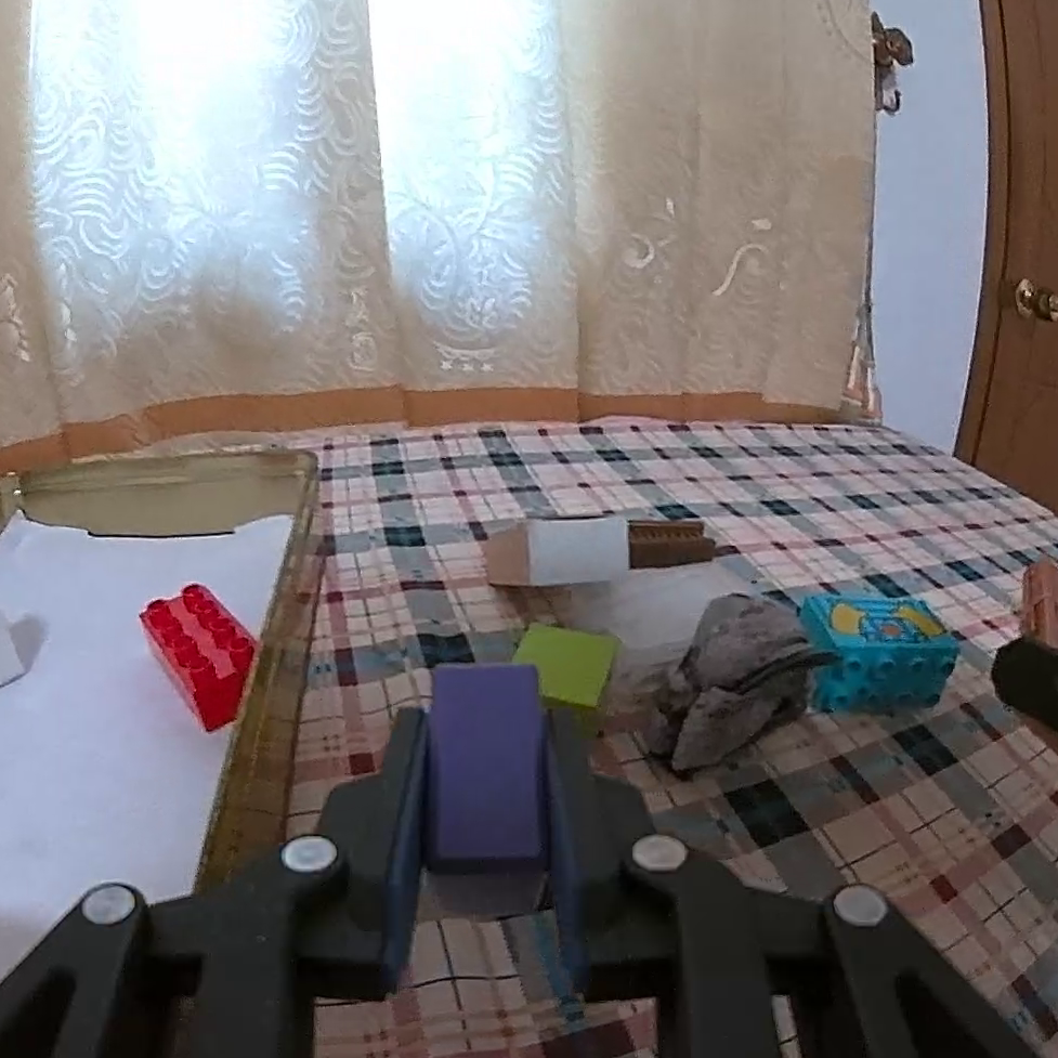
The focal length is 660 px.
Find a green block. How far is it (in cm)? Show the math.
Position in the image: (571, 663)
Edge pixels: (515, 655), (606, 681)
Size in the image = √((606 - 515)² + (681 - 655)²) = 95 px
True size ≈ 3.1 cm
Depth = focal length · true size / size in the image = 660 · 3.1 / 95 = 21.5 cm
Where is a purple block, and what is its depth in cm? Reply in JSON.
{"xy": [487, 717], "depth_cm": 10.6}
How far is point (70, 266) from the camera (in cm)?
38.0
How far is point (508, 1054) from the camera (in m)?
0.12
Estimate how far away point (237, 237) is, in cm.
43.0
